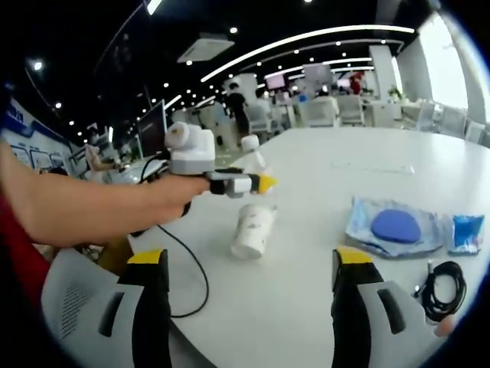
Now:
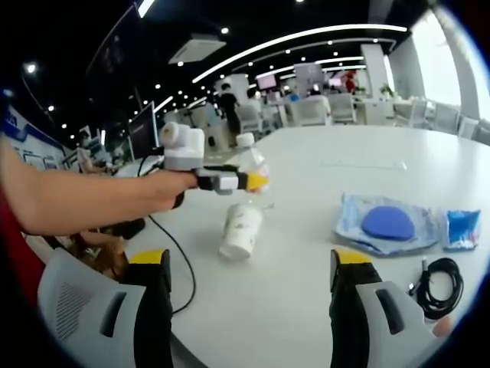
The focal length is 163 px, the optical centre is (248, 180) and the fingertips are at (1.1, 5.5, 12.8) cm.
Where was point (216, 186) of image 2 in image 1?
[229, 189]
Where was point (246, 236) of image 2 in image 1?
[258, 236]
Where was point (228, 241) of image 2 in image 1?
[240, 241]
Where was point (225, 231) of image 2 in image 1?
[237, 231]
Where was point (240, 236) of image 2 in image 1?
[252, 236]
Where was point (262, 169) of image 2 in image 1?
[267, 172]
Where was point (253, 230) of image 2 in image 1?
[265, 230]
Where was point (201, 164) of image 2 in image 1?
[212, 167]
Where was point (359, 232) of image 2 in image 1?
[368, 234]
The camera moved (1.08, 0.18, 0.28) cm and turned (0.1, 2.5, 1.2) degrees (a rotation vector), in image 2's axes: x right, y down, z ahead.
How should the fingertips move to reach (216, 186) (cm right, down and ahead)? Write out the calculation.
Match in image 1: (229, 189)
Lens distortion: small
Corrected for the turn = (229, 189) rotated by (-0.1, -2.5, -1.2) degrees = (222, 190)
Parallax in x = 222 − 216 = 6 px, too small to triangulate
Estimated depth ≈ 24.3 cm
Right of the camera = (x − centre x) × depth / focal length = (216 − 248) × 24.3 / 163 = -4.8 cm
Down from the camera = (y − centre y) × depth / focal length = (186 − 180) × 24.3 / 163 = 0.9 cm
Offset = (right, down, depth) − fingertips = (-4.8, 0.9, 24.3) − (1.1, 5.5, 12.8) = (-5.9, -4.6, 11.5) cm
Between the fingers? no
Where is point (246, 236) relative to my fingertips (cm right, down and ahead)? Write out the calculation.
Match in image 1: (258, 236)
Lens distortion: small
Corrected for the turn = (258, 236) rotated by (-0.1, -2.5, -1.2) degrees = (252, 236)
Parallax in x = 252 − 246 = 6 px, too small to triangulate
Estimated depth ≈ 24.9 cm
Right of the camera ≈ -0.3 cm
Down from the camera ≈ 8.9 cm
Offset = (right, down, depth) − fingertips = (-0.3, 8.9, 24.9) − (1.1, 5.5, 12.8) = (-1.4, 3.4, 12.1) cm
Between the fingers? no
